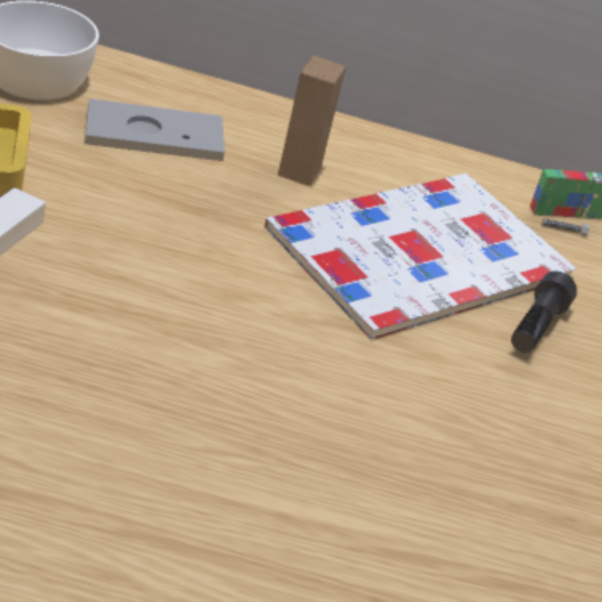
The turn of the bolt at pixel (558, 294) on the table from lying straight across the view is 61 deg.
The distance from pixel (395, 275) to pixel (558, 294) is 13 centimetres.
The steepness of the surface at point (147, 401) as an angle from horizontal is 0 deg.
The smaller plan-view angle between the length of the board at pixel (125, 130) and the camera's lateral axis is 5 deg.
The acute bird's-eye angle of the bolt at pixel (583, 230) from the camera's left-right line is 4 deg.
